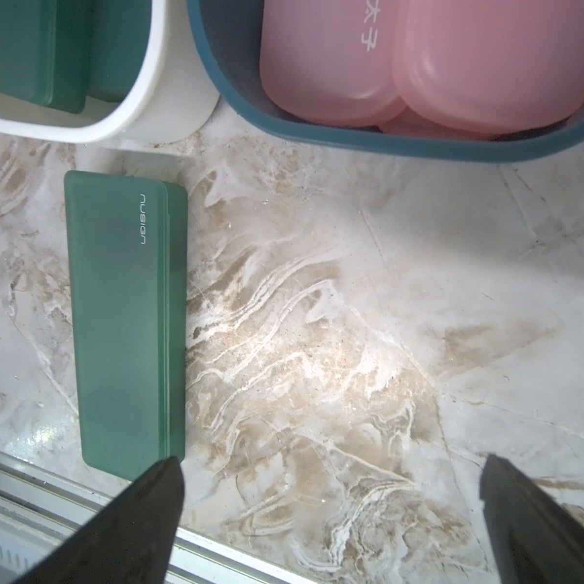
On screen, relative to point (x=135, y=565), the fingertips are higher.
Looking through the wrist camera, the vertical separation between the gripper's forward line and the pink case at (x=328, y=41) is 11.3 cm up.
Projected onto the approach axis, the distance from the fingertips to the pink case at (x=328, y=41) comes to 10.0 cm.
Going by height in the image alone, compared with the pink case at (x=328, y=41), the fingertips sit lower.
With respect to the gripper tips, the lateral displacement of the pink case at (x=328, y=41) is 0.3 cm left.
